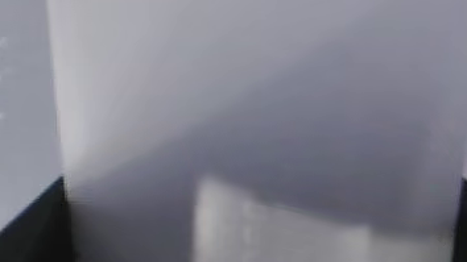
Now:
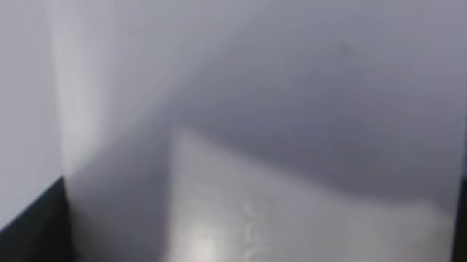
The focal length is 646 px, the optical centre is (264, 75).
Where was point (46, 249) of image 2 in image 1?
on the gripper
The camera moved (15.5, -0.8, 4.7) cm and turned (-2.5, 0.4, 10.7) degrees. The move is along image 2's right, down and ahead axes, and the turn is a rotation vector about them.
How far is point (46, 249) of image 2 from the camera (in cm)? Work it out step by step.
Match in image 1: it moves with the camera, so can't triangulate
Depth: about 9.1 cm
